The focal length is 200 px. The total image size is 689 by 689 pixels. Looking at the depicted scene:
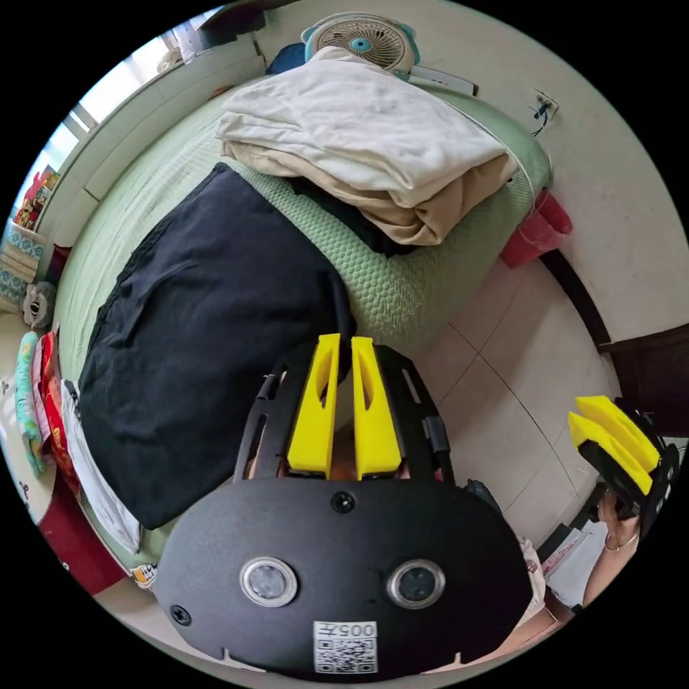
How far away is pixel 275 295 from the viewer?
0.140m

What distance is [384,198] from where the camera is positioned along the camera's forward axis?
0.363 feet

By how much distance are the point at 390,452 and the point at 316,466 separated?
2.6 cm

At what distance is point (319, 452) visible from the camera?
0.065 meters

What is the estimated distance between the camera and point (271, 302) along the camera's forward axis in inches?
5.50

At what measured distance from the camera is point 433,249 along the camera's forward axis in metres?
0.137

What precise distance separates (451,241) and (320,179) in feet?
0.363

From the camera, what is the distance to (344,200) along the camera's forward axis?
0.116 metres

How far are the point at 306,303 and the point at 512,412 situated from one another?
31.45 inches

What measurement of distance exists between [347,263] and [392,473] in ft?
0.441

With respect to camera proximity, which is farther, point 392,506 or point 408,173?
point 408,173

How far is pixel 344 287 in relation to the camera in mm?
142

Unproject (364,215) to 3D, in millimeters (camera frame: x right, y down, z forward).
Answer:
(11, -93, 124)

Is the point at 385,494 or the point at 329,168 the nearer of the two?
the point at 385,494

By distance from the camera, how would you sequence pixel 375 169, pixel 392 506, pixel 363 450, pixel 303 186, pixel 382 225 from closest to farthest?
pixel 392 506 < pixel 363 450 < pixel 375 169 < pixel 382 225 < pixel 303 186

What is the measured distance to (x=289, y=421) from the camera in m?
0.073

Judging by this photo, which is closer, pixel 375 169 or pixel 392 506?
pixel 392 506

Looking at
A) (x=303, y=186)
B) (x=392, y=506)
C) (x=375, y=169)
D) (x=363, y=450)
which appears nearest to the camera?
(x=392, y=506)

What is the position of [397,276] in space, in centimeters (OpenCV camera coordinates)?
(3.4, -5.1, 13.6)

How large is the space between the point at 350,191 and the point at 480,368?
2.281ft

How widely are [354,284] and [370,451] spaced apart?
0.368 feet

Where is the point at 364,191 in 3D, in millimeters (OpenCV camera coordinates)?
(11, -103, 110)

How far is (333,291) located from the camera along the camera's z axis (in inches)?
5.53
